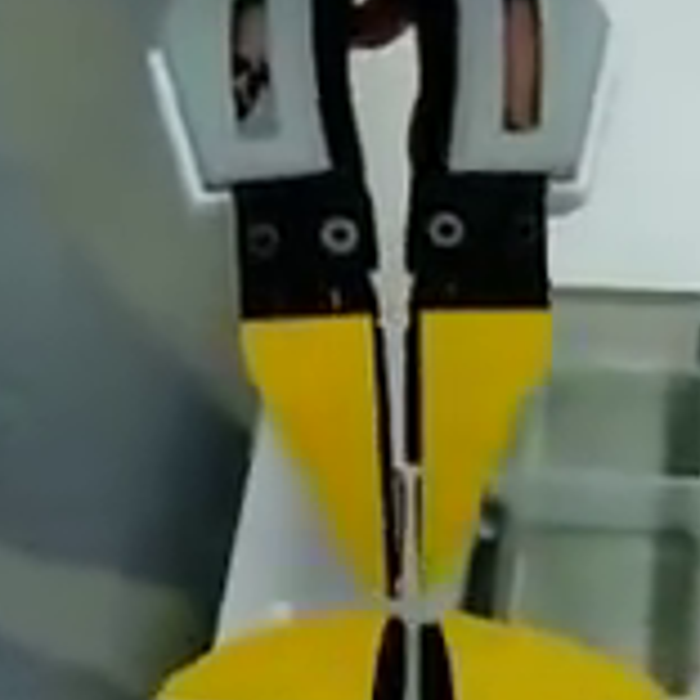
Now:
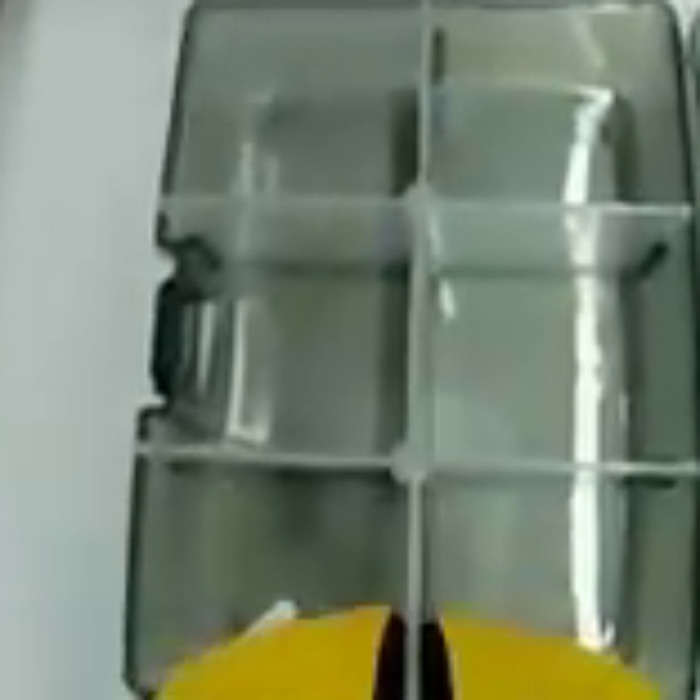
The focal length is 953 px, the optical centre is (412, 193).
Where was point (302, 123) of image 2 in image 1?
[585, 408]
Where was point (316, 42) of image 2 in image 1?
[606, 330]
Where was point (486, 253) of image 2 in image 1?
out of view
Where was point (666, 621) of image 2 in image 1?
out of view
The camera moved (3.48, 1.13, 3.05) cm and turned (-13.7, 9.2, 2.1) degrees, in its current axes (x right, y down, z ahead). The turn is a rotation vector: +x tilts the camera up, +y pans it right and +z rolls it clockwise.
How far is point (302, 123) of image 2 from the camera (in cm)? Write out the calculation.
Same point in image 1: (585, 408)
Lens distortion: small
Corrected for the turn = (585, 408) rotated by (13.7, -9.2, -2.1) degrees = (431, 171)
Parallax in x = 431 − 302 = 129 px
Pixels from centre = 431 − 412 = 19 px
Depth = (focal length × move right − pixels from centre × move ahead) ÷ parallax = (953 × 3.48 − 19 × 3.05) ÷ 129 = (3316.44 − 57.95) ÷ 129 = 3258.49 ÷ 129 = 25.3 cm
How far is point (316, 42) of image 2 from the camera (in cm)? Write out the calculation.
Same point in image 1: (606, 330)
Lens distortion: small
Corrected for the turn = (606, 330) rotated by (13.7, -9.2, -2.1) degrees = (450, 96)
Parallax in x = 450 − 316 = 134 px
Pixels from centre = 450 − 412 = 38 px
Depth = (focal length × move right − pixels from centre × move ahead) ÷ parallax = (953 × 3.48 − 38 × 3.05) ÷ 134 = (3316.44 − 115.9) ÷ 134 = 3200.54 ÷ 134 = 23.9 cm
